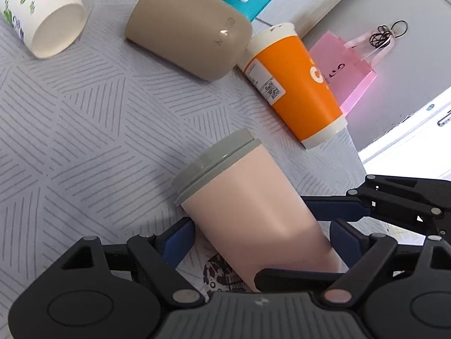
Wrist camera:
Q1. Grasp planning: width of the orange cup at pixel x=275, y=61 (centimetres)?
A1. roughly 6.8 cm

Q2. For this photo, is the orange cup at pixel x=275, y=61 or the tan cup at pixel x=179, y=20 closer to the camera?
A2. the tan cup

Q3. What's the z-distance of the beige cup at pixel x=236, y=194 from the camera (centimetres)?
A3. roughly 12.9 cm

